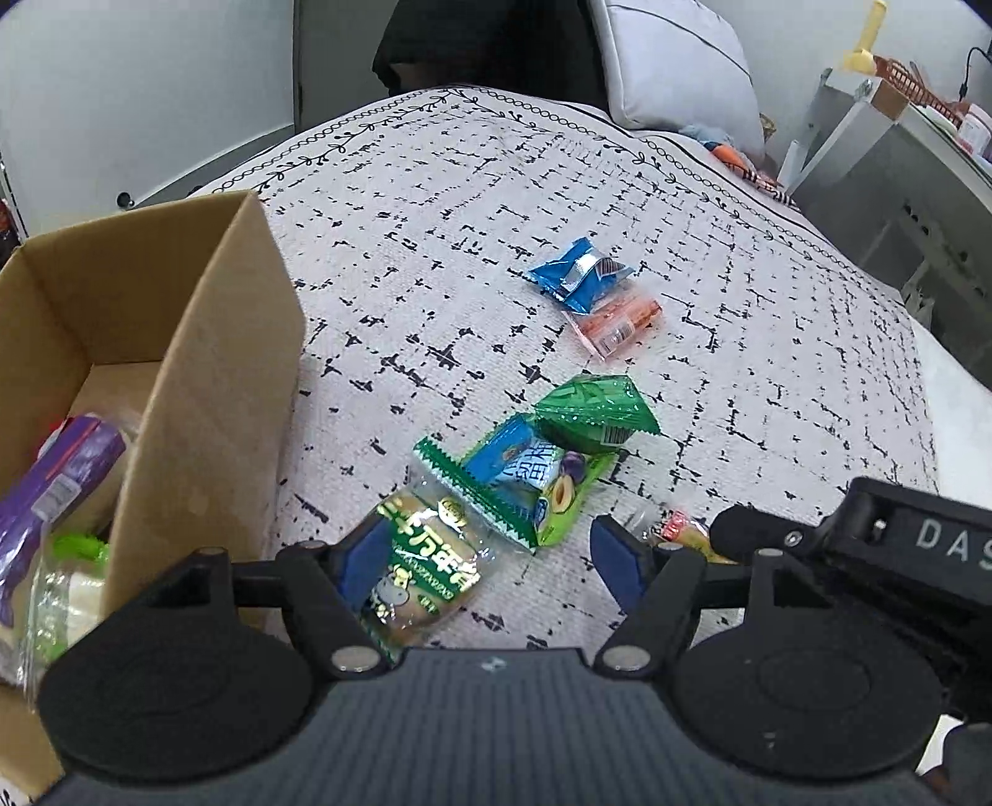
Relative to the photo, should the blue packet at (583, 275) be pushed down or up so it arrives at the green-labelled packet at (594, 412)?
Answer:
down
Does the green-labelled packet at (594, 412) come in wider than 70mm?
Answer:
no
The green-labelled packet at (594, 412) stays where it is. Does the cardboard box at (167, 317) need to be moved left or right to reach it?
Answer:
right
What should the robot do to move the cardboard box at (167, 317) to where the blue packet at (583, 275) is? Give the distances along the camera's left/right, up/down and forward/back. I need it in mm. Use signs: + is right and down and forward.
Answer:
[204, -33, 77]
